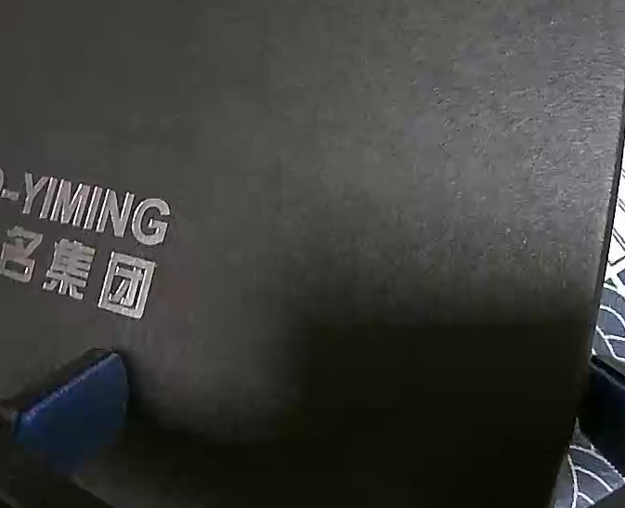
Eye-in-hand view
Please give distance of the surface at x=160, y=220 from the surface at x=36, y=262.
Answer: ~37 mm
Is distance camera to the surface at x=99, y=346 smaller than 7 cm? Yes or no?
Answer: No
